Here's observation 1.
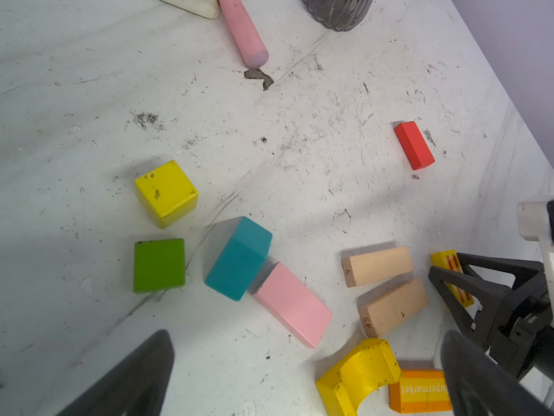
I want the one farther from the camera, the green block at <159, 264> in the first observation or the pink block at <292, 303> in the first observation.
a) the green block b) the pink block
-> b
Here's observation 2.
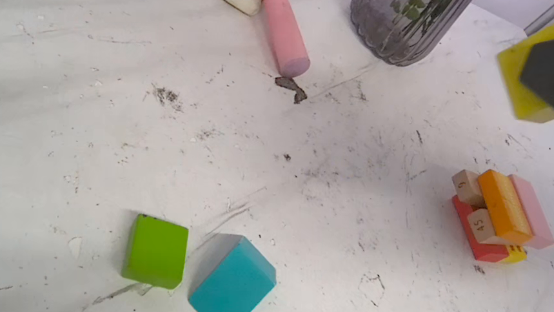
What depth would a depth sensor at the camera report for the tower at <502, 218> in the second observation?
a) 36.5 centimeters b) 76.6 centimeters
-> a
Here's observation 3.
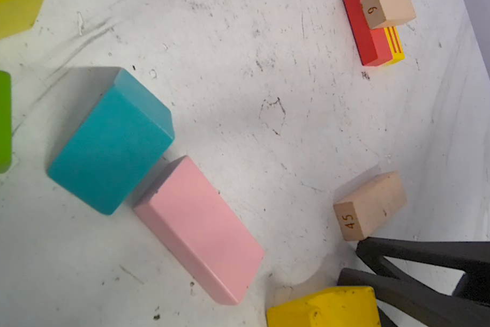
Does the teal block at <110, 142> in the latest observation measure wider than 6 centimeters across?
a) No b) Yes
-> a
